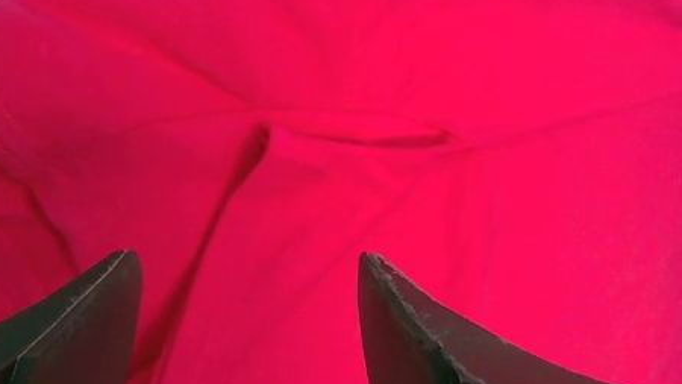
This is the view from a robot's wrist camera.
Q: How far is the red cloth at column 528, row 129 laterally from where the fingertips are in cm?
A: Right by 15.8 cm
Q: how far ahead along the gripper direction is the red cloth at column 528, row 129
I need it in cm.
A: 16.9 cm
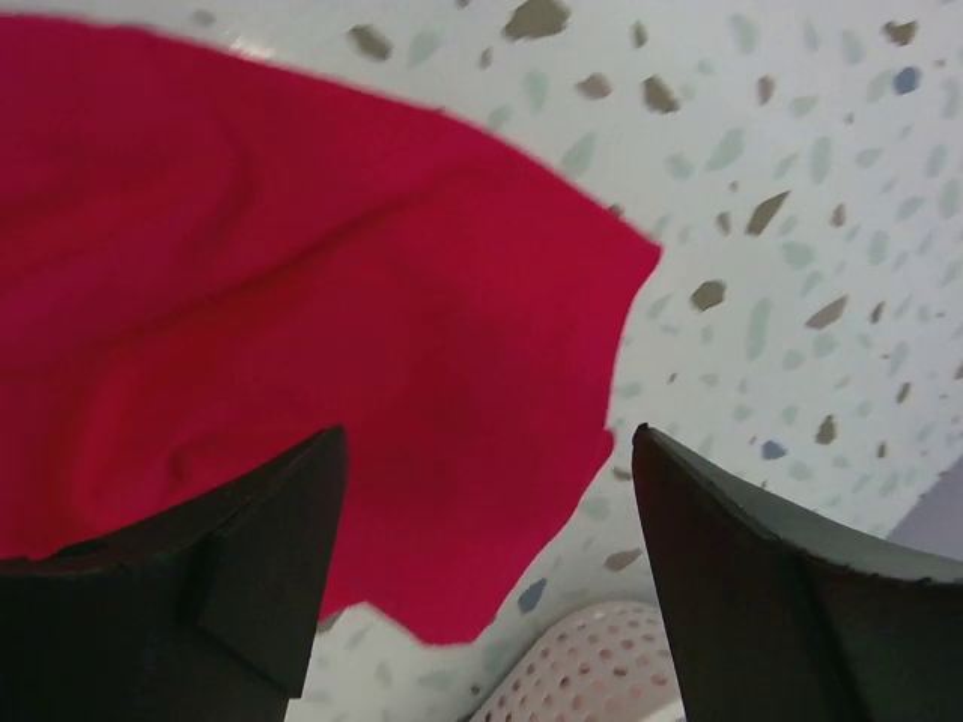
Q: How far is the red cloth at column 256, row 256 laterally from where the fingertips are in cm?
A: Left by 7.8 cm
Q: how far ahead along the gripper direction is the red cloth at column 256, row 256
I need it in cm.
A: 7.4 cm
